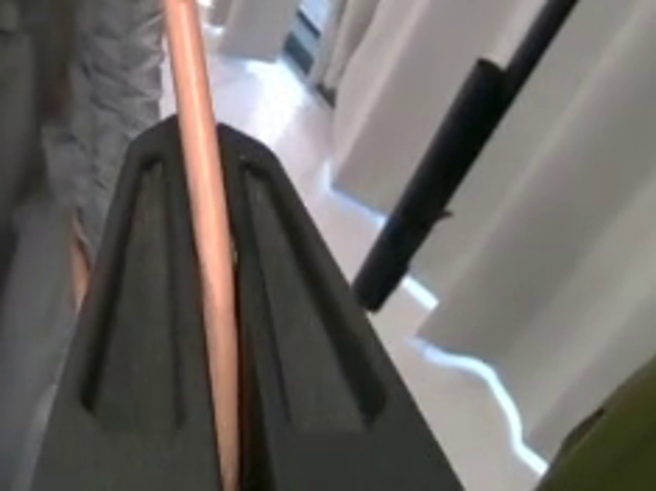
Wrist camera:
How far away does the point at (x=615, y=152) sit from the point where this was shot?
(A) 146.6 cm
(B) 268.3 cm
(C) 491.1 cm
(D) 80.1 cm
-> A
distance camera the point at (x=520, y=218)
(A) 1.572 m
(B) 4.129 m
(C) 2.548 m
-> A
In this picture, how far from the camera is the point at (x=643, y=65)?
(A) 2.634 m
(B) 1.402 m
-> B
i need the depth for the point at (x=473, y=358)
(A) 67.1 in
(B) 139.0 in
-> A
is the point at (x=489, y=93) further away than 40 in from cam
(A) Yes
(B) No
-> B
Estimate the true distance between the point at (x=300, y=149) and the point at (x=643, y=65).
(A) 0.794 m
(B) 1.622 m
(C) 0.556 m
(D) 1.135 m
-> A
